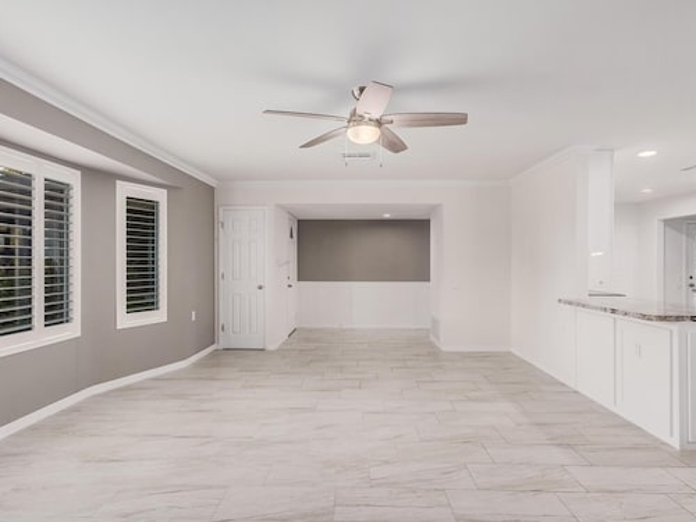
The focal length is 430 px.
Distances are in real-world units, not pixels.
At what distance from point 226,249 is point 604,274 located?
4.80m

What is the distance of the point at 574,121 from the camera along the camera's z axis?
3508mm

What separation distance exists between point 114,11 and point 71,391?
3.38m

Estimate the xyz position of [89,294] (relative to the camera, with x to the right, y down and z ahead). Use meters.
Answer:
(-2.50, 0.32, 4.15)

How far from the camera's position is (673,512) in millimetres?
2267

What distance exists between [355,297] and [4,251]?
5.86m

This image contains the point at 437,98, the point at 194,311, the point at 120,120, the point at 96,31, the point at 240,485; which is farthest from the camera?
the point at 194,311

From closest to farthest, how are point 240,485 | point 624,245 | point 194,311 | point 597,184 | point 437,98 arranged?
point 240,485 → point 437,98 → point 597,184 → point 194,311 → point 624,245

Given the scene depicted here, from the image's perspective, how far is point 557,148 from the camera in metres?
4.35

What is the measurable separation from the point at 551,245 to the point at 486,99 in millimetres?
2490

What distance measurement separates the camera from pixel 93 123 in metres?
3.41

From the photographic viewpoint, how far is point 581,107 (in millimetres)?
3183

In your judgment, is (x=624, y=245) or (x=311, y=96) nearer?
(x=311, y=96)

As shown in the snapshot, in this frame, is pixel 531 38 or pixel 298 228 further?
pixel 298 228

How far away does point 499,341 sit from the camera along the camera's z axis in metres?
6.15

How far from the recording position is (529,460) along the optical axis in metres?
2.84

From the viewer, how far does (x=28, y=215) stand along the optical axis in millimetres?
3517

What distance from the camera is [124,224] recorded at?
453 cm

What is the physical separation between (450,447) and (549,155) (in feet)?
10.7

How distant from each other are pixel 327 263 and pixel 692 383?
615cm

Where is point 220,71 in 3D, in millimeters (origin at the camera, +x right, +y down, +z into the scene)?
(-773, -1151, 2576)

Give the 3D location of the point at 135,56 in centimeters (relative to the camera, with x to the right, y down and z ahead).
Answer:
(-120, -116, 239)

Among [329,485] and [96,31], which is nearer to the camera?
[96,31]
